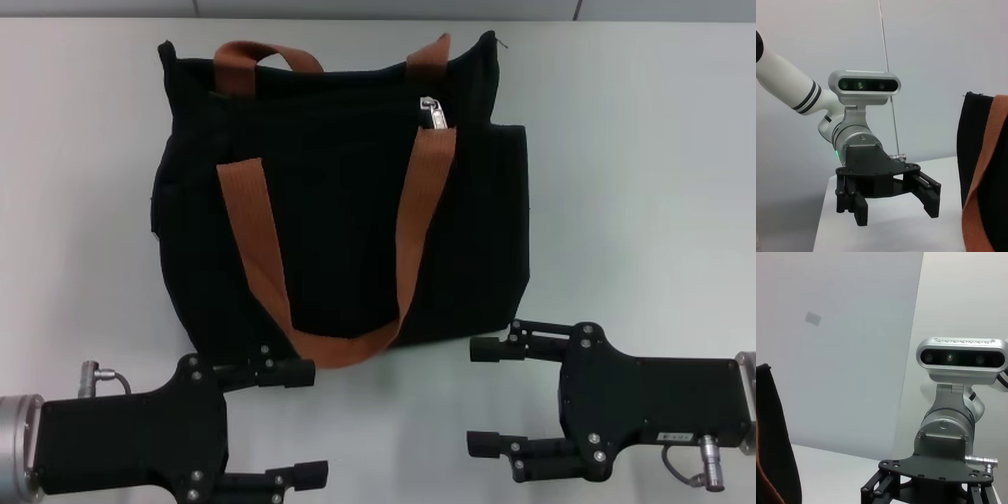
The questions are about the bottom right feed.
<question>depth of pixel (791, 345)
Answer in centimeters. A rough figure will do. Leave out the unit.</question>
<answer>87</answer>
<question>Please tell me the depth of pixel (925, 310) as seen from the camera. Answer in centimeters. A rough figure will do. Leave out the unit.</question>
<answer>183</answer>
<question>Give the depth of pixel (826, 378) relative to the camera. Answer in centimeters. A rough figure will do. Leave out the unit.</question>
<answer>87</answer>
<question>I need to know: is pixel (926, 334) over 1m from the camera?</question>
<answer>Yes</answer>
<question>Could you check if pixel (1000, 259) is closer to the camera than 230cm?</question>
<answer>Yes</answer>
